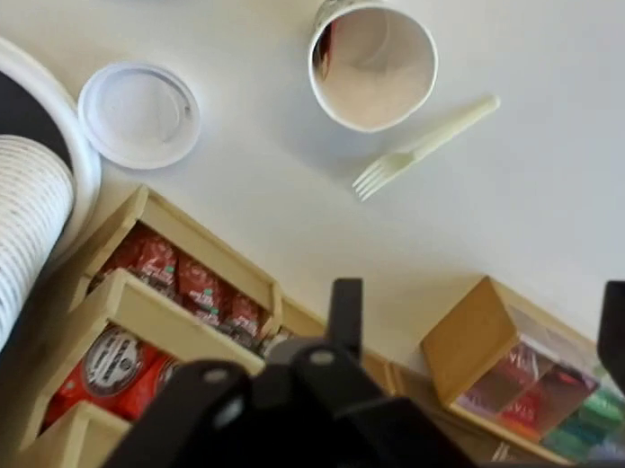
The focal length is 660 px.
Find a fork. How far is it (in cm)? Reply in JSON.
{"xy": [425, 147], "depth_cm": 58.7}
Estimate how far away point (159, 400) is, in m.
0.11
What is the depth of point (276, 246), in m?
0.64
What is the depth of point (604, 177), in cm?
64.2
